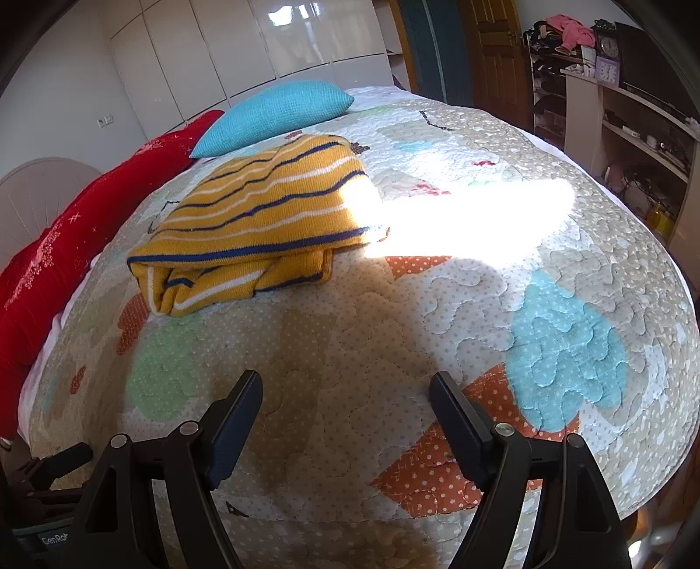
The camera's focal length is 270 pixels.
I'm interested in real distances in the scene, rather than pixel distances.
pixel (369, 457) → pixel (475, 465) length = 57 mm.
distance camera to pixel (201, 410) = 138 mm.
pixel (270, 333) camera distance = 165 mm.
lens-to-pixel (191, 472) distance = 51 mm.
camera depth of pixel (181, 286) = 186 mm.
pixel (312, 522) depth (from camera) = 95 mm.
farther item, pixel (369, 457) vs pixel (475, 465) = Pixel (369, 457).
